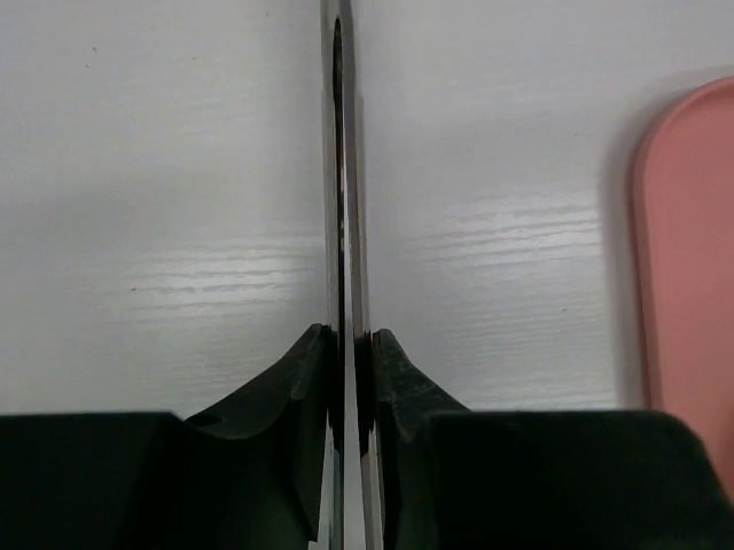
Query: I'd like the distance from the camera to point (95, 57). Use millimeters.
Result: 152 millimeters
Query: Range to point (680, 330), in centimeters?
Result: 16.4 centimeters
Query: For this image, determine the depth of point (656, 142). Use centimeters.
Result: 15.1 centimeters
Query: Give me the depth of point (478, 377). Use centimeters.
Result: 16.6 centimeters
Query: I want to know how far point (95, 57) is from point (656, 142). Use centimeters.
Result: 19.3 centimeters
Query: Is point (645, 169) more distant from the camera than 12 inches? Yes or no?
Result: no
